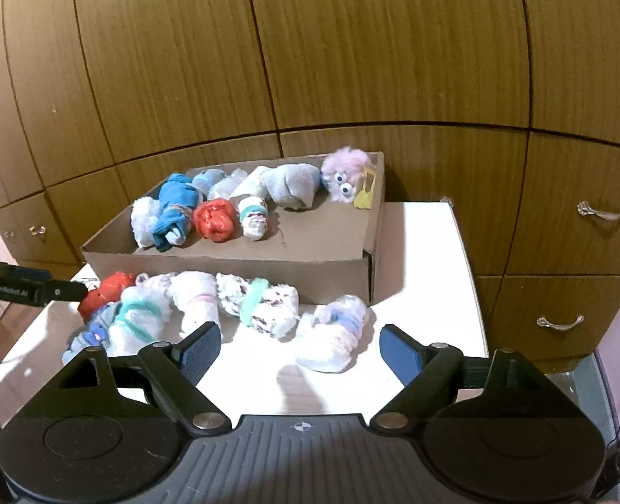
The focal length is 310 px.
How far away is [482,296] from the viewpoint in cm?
46.0

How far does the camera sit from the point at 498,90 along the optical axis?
28.4 cm

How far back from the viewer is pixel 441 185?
382mm

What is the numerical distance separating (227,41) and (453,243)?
1.170 ft

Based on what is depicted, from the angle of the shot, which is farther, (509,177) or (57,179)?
(57,179)

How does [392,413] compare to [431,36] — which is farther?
[431,36]

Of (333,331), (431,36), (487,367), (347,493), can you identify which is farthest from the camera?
(431,36)

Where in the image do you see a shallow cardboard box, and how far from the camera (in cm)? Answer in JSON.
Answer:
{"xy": [228, 268], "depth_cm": 23.5}

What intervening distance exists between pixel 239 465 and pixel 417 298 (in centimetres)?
20.8

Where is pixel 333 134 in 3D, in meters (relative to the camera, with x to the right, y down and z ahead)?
(0.030, -0.148, 0.377)

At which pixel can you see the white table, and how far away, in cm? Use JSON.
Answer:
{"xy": [423, 266], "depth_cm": 25.9}

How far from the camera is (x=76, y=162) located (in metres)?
0.519

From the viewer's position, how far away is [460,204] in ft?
1.276

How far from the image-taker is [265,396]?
0.596ft

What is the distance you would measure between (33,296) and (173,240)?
17.2 centimetres

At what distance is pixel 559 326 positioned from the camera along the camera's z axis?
0.433 meters

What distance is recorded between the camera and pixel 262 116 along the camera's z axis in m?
0.385

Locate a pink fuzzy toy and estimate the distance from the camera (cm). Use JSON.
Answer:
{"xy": [346, 179], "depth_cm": 34.5}

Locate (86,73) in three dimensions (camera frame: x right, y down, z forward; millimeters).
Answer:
(-395, -326, 389)

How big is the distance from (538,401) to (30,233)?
47.88 inches
